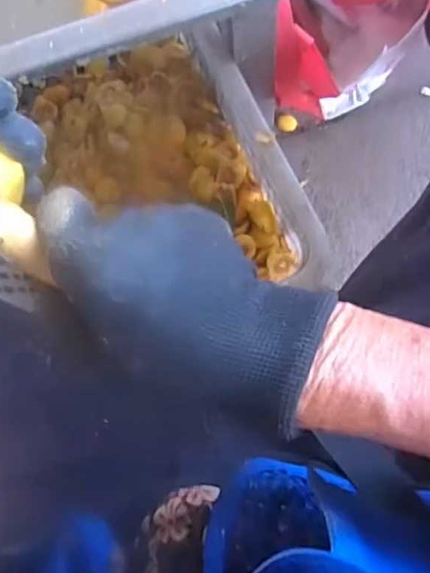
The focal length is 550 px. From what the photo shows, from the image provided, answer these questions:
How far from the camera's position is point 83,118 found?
2.397 ft

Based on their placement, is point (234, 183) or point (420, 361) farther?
point (234, 183)

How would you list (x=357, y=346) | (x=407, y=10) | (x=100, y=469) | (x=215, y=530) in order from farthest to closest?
(x=407, y=10)
(x=100, y=469)
(x=215, y=530)
(x=357, y=346)

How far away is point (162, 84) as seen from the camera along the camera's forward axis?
2.323 feet

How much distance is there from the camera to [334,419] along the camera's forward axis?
8.41 inches

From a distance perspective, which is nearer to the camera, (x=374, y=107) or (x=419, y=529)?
(x=419, y=529)

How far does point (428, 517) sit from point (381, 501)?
0.082 ft

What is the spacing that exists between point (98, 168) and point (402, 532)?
54.1cm

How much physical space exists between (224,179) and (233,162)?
0.027 meters

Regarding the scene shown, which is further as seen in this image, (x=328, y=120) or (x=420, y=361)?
(x=328, y=120)

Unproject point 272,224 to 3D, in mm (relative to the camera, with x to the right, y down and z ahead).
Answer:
(64, -72, 627)

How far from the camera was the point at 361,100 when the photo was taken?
750 mm

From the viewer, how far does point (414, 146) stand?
2.476 ft

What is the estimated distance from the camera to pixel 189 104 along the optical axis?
0.694 metres

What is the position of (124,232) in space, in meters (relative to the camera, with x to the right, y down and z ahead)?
(-0.036, -0.022, 0.217)

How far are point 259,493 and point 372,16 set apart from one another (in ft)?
1.800

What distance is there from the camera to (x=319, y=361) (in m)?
0.216

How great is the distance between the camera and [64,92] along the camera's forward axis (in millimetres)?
763

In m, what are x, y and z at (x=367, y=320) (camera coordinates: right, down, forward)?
(0.062, 0.013, 0.231)

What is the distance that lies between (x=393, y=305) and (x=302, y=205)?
0.453ft

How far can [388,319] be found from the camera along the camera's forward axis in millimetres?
236

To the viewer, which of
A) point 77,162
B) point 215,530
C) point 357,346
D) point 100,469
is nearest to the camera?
point 357,346

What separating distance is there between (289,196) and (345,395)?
30.8 cm
